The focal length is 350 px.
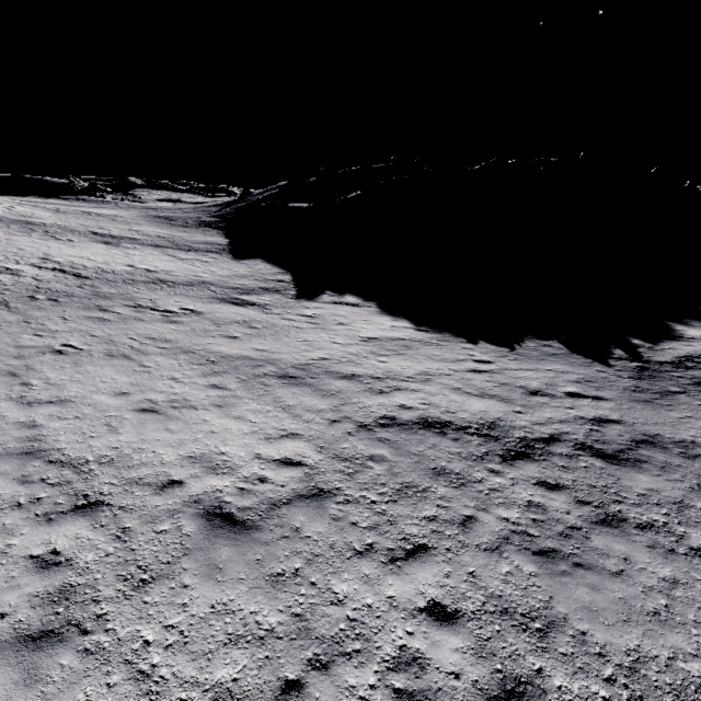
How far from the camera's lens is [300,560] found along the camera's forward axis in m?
5.76

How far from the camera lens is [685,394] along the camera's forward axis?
11.9 m

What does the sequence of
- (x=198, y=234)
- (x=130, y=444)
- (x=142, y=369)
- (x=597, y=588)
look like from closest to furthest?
(x=597, y=588)
(x=130, y=444)
(x=142, y=369)
(x=198, y=234)

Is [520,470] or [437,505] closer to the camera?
[437,505]

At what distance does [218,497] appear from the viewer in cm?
673

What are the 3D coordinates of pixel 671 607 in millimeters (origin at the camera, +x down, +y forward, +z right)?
(4030, 5500, 5045)

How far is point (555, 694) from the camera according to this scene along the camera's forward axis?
4.42 metres

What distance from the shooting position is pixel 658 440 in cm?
955

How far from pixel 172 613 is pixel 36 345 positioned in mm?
10973

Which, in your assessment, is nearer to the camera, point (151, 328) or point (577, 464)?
point (577, 464)

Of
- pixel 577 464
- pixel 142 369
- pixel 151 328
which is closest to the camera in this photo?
pixel 577 464

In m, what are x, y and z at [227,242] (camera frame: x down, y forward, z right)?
(-12.27, 39.88, -14.02)

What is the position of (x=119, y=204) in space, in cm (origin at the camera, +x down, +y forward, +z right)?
(-3126, 7494, -4929)

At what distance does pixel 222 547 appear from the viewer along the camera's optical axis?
228 inches

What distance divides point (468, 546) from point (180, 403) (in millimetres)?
7795

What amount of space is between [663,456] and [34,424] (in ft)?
49.9

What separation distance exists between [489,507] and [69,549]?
24.3ft

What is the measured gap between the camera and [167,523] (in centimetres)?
608

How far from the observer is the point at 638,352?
15.2 m

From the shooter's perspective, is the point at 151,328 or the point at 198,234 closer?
the point at 151,328

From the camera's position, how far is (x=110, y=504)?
6.27 meters

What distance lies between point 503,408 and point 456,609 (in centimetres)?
677

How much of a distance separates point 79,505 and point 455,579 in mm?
6574
